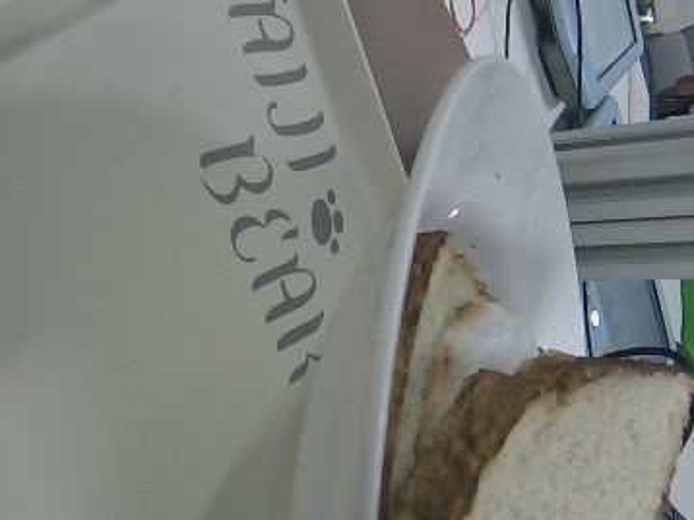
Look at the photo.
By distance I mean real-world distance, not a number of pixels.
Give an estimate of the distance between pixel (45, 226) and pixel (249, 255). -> Just about 7.5cm.
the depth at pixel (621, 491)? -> Looks like 19.3cm.
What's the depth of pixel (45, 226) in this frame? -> Somewhere near 20.1cm.
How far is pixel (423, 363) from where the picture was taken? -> Depth: 17.7cm.
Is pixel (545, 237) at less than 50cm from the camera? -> yep
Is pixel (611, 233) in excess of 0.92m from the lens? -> nope
